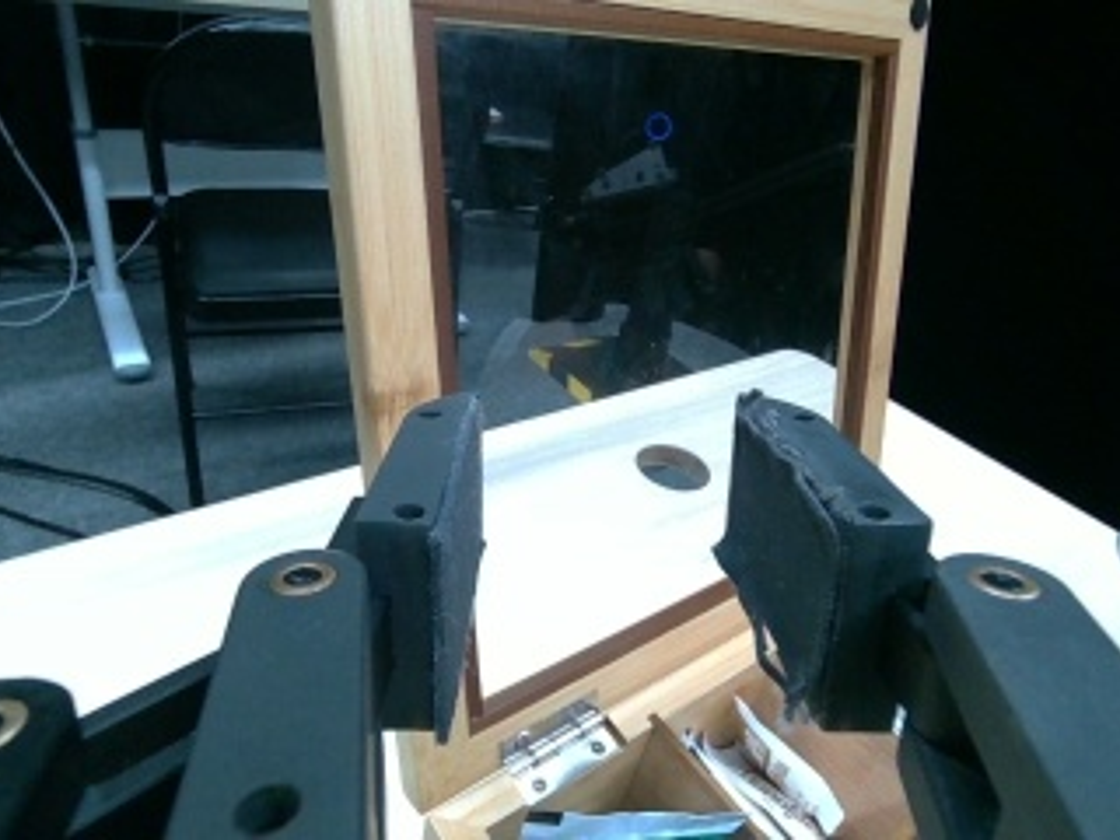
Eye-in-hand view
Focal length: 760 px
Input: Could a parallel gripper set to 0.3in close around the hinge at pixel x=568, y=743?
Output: no
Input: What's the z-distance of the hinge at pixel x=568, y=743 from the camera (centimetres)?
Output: approx. 23.7cm
